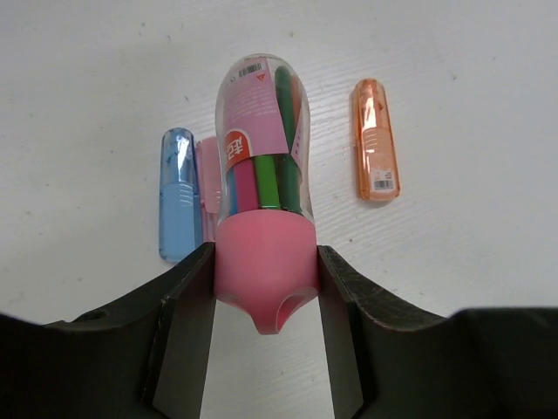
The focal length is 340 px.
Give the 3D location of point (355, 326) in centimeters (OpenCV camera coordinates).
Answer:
(1.6, 2.5, 7.5)

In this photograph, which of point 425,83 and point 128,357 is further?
point 425,83

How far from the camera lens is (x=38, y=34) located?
22.1cm

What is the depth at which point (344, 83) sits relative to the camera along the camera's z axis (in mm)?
240

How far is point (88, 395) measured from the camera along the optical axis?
54 millimetres

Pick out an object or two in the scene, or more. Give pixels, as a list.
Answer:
- clear marker tube [260, 140]

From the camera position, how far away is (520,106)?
25.2cm

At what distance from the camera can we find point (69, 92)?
220 mm

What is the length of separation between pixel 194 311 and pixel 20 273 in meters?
0.17

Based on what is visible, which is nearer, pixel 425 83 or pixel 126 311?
pixel 126 311

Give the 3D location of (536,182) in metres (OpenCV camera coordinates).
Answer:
(0.189, -0.024, 0.249)

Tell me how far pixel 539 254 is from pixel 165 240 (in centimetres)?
26.1

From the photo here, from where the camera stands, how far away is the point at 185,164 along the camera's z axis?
8.40 inches

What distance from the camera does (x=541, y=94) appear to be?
0.26 metres

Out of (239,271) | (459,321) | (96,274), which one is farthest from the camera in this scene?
(96,274)

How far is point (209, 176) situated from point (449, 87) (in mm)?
185

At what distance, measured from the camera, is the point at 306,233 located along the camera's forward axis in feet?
0.45

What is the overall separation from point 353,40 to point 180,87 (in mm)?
126
